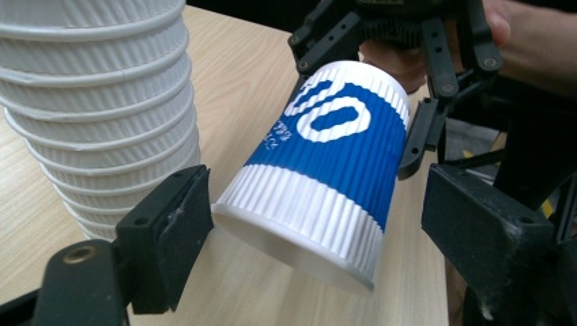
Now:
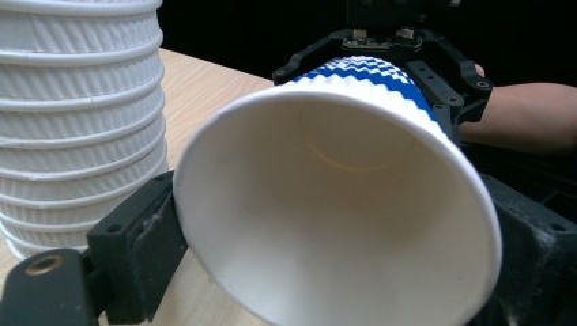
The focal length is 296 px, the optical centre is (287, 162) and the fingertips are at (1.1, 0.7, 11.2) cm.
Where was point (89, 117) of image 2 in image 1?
[122, 89]
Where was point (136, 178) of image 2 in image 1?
[170, 146]
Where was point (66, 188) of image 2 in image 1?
[108, 156]
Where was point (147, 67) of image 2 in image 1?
[172, 34]
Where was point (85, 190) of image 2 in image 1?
[125, 158]
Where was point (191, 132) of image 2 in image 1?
[217, 94]
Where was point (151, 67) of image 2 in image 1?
[176, 34]
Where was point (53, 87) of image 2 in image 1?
[87, 62]
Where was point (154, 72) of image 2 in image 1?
[179, 39]
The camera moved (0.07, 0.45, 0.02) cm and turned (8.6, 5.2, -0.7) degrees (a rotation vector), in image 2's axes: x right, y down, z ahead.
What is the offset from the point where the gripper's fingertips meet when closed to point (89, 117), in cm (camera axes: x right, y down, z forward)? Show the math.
In image 1: (122, 89)
Lens distortion: small
Without the rotation = (122, 89) rotated by (-8.6, -5.2, 0.7) degrees = (91, 130)
Disparity in y = 130 - 117 = 13 px
Pixels from centre = 130 - 162 = -32 px
Depth = (focal length * move down - pixels from centre * move ahead) / disparity = (296 * 0.45 - (-32) * 0.02) / 13 = (133.2 - (-0.64)) / 13 = 133.84 / 13 = 10.3 cm
Right of the camera = (x - centre x) * depth / focal length = (89 - 287) * 10.3 / 296 = -6.9 cm
Down from the camera = (y - centre y) * depth / focal length = (117 - 162) * 10.3 / 296 = -1.6 cm
Offset = (right, down, depth) - fingertips = (-6.9, -1.6, 10.3) - (1.1, 0.7, 11.2) = (-8.0, -2.3, -0.9) cm
Between the fingers? no
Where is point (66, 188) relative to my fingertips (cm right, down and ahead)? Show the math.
In image 1: (108, 156)
Lens distortion: small
Without the rotation = (108, 156) rotated by (-8.6, -5.2, 0.7) degrees = (67, 199)
Disparity in y = 199 - 188 = 11 px
Pixels from centre = 199 - 162 = 37 px
Depth = (focal length * move down - pixels from centre * move ahead) / disparity = (296 * 0.45 - 37 * 0.02) / 11 = (133.2 - 0.74) / 11 = 132.46 / 11 = 12.0 cm
Right of the camera = (x - centre x) * depth / focal length = (66 - 287) * 12.0 / 296 = -9.0 cm
Down from the camera = (y - centre y) * depth / focal length = (188 - 162) * 12.0 / 296 = 1.1 cm
Offset = (right, down, depth) - fingertips = (-9.0, 1.1, 12.0) - (1.1, 0.7, 11.2) = (-10.1, 0.4, 0.8) cm
Between the fingers? no
